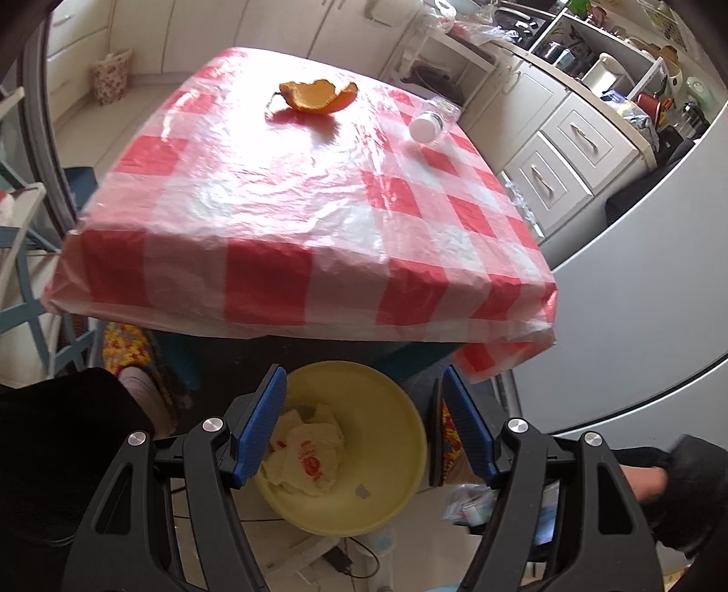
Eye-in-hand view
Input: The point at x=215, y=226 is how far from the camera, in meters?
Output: Looks like 0.154 meters.
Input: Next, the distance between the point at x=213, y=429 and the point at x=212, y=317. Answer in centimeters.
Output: Roughly 11.1 centimeters in a straight line.
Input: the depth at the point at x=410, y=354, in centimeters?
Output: Close to 53.2 centimeters.
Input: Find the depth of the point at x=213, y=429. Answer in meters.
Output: Looks like 0.069 meters.
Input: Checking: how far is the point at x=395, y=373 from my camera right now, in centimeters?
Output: I'd say 58.6 centimeters.
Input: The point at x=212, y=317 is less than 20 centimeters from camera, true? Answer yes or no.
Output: yes
